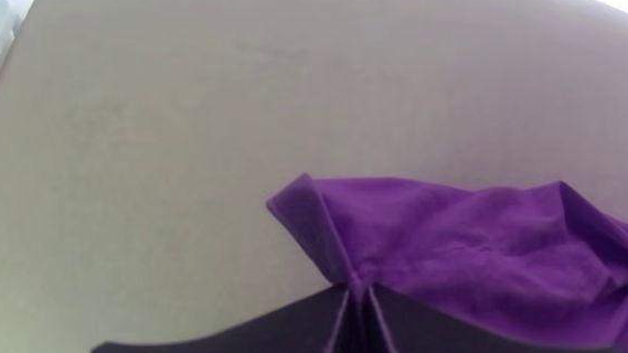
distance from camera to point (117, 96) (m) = 0.273
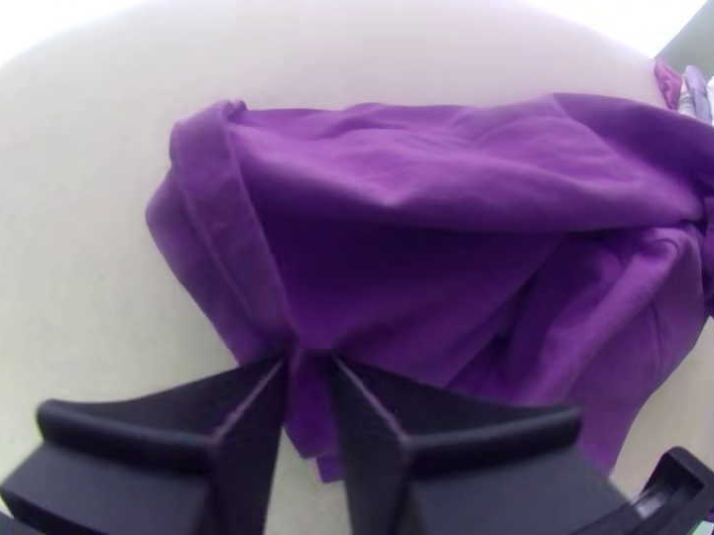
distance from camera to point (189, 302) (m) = 0.140
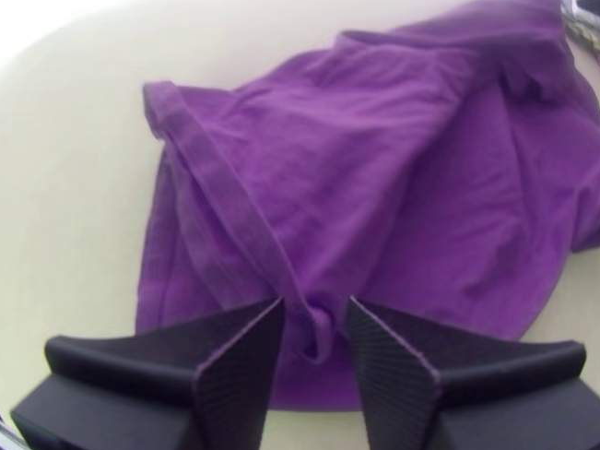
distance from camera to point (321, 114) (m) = 0.175
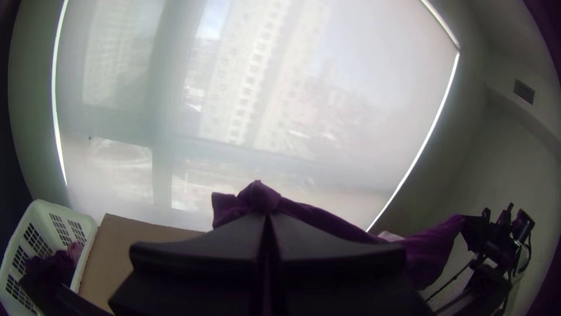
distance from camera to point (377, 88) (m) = 0.751
